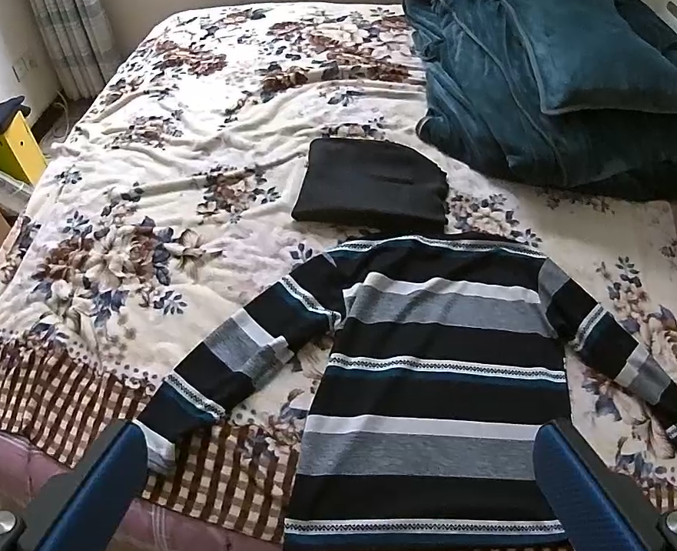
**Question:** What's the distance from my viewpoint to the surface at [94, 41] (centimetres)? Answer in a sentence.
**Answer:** The range from the camera to the surface at [94, 41] is 175.3cm.

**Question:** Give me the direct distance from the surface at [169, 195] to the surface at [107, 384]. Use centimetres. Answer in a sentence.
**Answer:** The distance separating the surface at [169, 195] and the surface at [107, 384] is roughly 44.6cm.

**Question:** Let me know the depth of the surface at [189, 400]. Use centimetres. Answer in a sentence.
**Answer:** The camera sees the surface at [189, 400] at a depth of 69.5cm.

